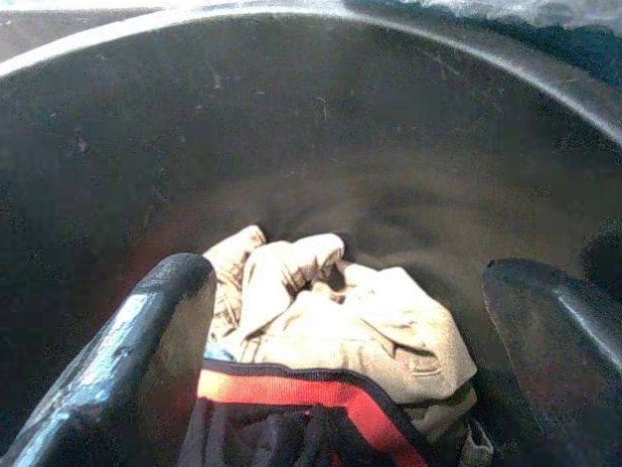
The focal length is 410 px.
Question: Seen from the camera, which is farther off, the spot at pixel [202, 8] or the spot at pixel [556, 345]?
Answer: The spot at pixel [202, 8], I'd say.

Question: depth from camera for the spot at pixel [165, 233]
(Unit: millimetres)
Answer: That's 259 mm.

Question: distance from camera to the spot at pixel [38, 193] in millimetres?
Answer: 215 mm or so.

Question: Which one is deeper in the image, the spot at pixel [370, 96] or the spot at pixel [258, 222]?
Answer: Probably the spot at pixel [258, 222].

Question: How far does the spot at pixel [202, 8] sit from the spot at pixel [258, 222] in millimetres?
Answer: Around 128 mm.

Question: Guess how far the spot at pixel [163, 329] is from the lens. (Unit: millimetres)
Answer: The spot at pixel [163, 329] sits about 68 mm away.

